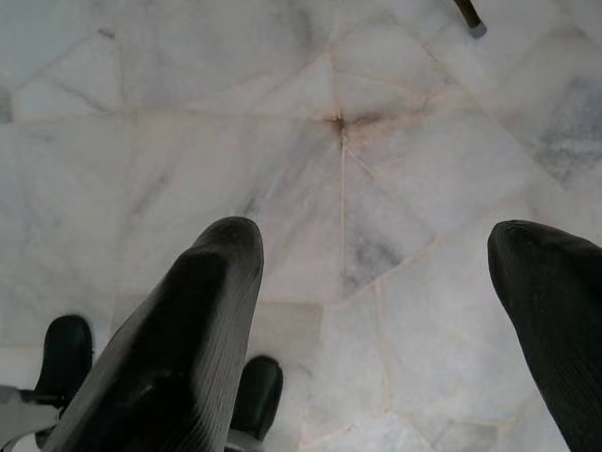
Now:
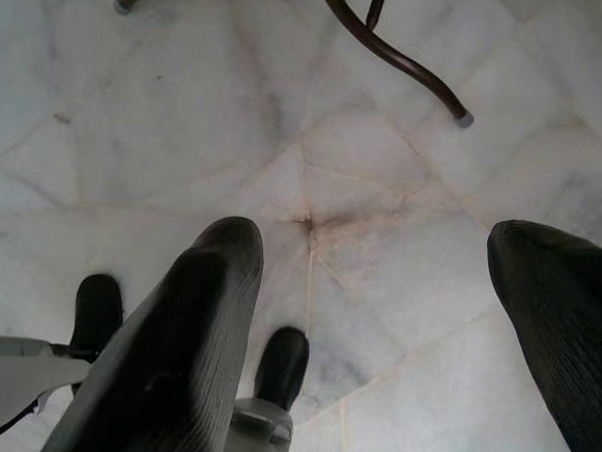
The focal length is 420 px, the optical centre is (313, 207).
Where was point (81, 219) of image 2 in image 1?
[124, 122]
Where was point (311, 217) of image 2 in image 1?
[342, 116]
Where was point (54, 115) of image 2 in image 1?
[98, 30]
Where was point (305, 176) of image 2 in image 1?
[335, 82]
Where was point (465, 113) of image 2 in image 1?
[479, 23]
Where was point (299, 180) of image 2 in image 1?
[330, 85]
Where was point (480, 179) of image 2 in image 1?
[494, 83]
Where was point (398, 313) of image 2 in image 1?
[426, 200]
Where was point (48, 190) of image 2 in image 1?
[92, 97]
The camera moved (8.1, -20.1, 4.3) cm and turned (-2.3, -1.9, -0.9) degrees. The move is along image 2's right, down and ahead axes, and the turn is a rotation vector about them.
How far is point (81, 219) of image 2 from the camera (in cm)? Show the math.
In image 1: (124, 122)
Lens distortion: small
Without the rotation = (124, 122) rotated by (2.3, 1.9, 0.9) degrees = (140, 103)
Shift in y = 103 - 219 = -116 px
Pixels from centre = 103 - 207 = -104 px
Depth = (focal length × move down - pixels from centre × move ahead) / shift = (420 × (-20.1) - (-104) × 4.3) / (-116) = (-8442 - (-447.2)) / (-116) = -7994.8 / (-116) = 68.9 cm
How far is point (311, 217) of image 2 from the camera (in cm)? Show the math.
In image 1: (342, 116)
Lens distortion: small
Without the rotation = (342, 116) rotated by (2.3, 1.9, 0.9) degrees = (358, 98)
Shift in y = 98 - 217 = -119 px
Pixels from centre = 98 - 207 = -109 px
Depth = (focal length × move down - pixels from centre × move ahead) / shift = (420 × (-20.1) - (-109) × 4.3) / (-119) = (-8442 - (-468.7)) / (-119) = -7973.3 / (-119) = 67.0 cm
